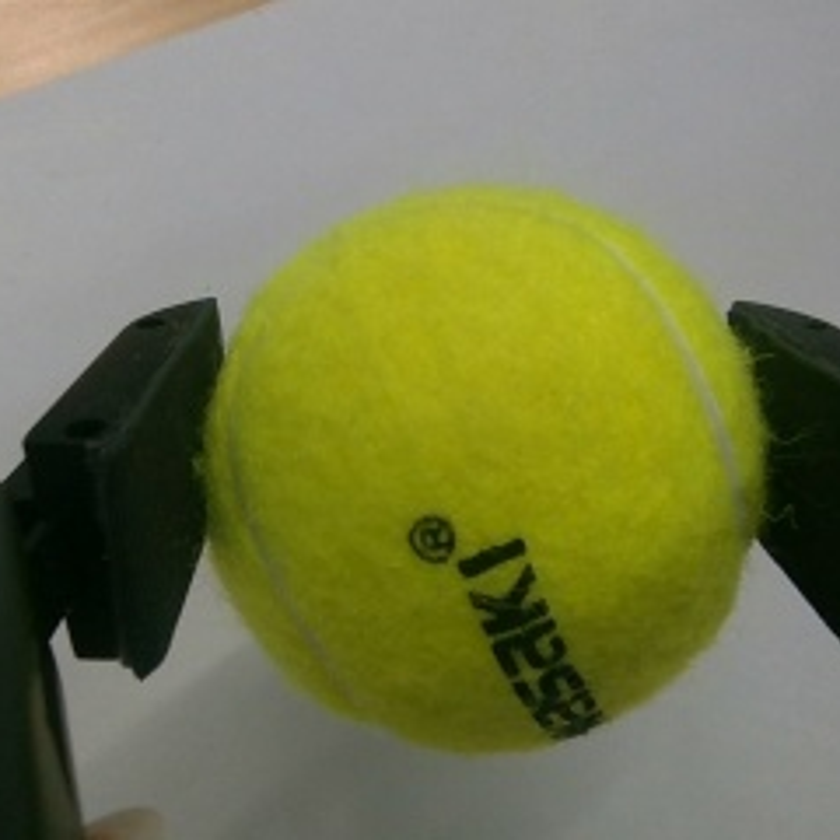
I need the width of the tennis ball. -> ~6.6 cm
